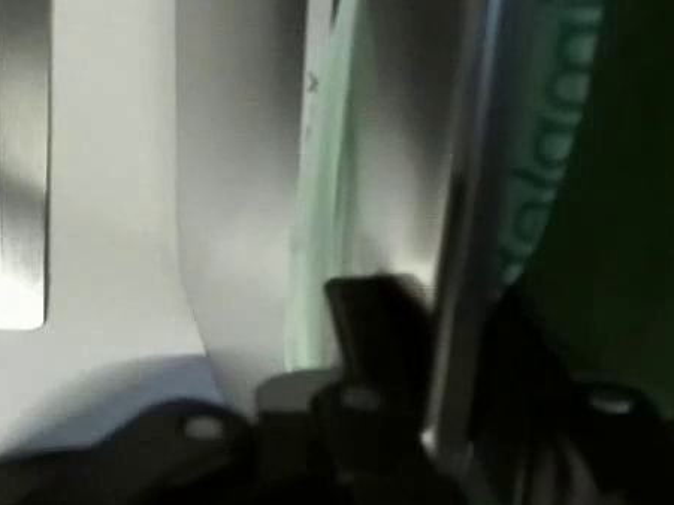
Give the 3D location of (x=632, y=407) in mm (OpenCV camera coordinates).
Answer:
(34, 18, 131)

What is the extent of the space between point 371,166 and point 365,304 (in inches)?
0.79

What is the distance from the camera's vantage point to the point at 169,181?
1.192 ft

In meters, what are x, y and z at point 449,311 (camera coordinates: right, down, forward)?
(0.014, 0.008, 0.144)

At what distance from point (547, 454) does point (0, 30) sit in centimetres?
24.6

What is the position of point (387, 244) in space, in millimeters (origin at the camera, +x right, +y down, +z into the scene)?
(7, -1, 157)

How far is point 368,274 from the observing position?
0.17 meters

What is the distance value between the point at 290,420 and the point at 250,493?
15 mm

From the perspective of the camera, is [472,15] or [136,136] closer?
[472,15]

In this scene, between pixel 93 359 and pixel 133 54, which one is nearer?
pixel 133 54

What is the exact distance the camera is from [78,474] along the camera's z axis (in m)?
0.11

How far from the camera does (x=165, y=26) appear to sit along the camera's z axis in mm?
336

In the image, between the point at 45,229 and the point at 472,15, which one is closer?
the point at 472,15

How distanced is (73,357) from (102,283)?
0.03m

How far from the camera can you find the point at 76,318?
37.8cm

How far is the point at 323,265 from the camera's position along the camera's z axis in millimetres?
182

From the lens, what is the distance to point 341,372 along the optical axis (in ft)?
0.47

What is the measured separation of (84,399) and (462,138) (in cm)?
28.9

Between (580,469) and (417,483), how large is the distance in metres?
0.02

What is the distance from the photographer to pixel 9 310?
367 millimetres

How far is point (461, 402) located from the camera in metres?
0.15

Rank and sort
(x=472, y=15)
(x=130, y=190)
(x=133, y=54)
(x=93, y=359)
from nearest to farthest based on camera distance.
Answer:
(x=472, y=15), (x=133, y=54), (x=130, y=190), (x=93, y=359)

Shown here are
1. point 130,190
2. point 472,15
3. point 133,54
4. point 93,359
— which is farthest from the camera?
point 93,359
